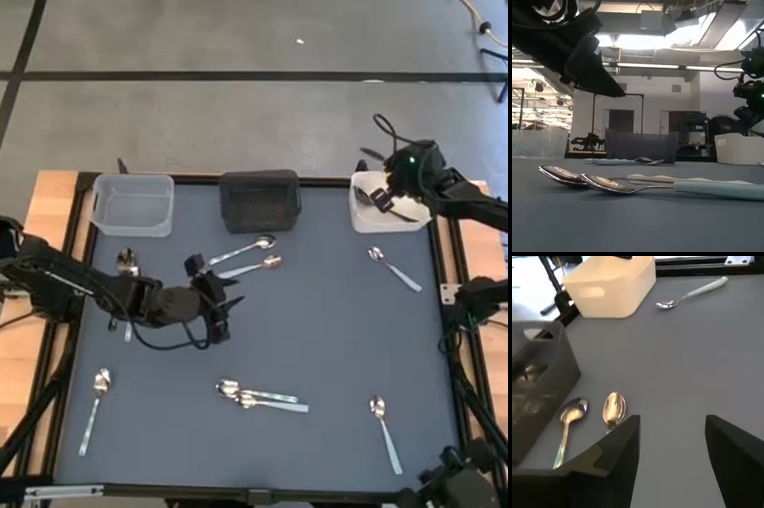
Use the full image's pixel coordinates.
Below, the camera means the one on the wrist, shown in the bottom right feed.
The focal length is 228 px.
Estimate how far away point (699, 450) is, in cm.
22.4
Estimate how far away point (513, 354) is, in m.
0.366
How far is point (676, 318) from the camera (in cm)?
40.3
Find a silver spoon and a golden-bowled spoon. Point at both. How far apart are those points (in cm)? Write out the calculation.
Silver spoon: at (574, 410), depth ≈ 28.6 cm
Golden-bowled spoon: at (613, 407), depth ≈ 26.9 cm
Difference in the image plane ≈ 5.4 cm
Depth difference = 28.6 - 26.9 = 1.7 cm
Total distance = √(difference in the image plane² + depth difference²) = √(5.4² + 1.7²) = 5.7 cm
